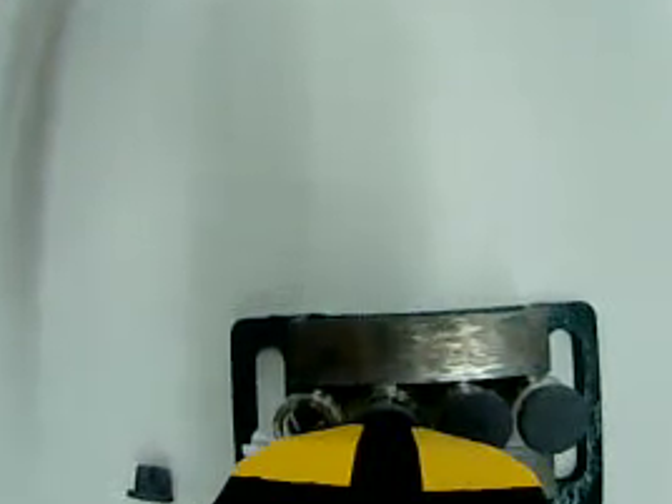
**For this image, is the spot at (354, 226) less than 0.3m away from the camera? Reply YES or NO.**
YES.

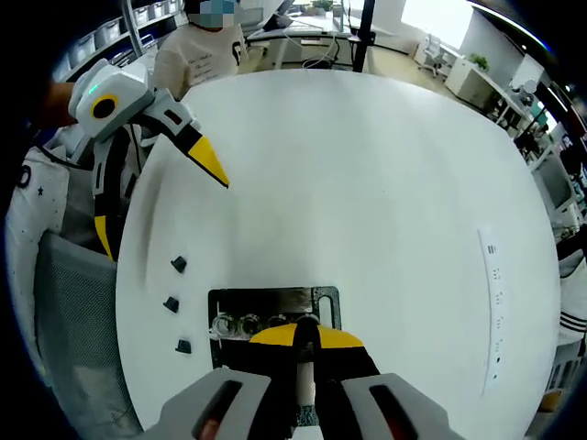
**For this image, is the spot at (303, 104) less than 0.6m away from the camera? Reply YES or NO.**
YES.

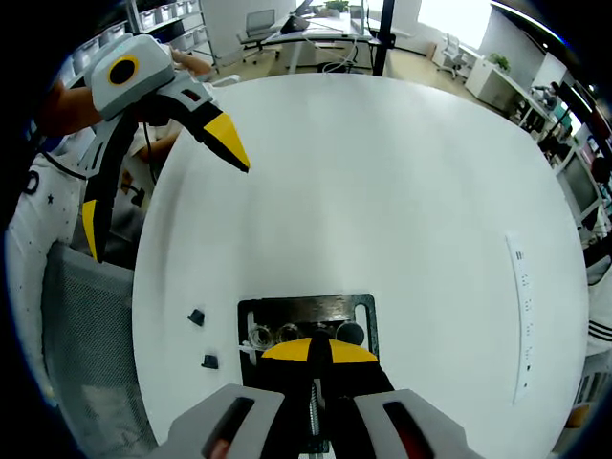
**For this image, is the spot at (458, 162) less than 0.4m away from the camera? Reply YES or NO.**
YES.

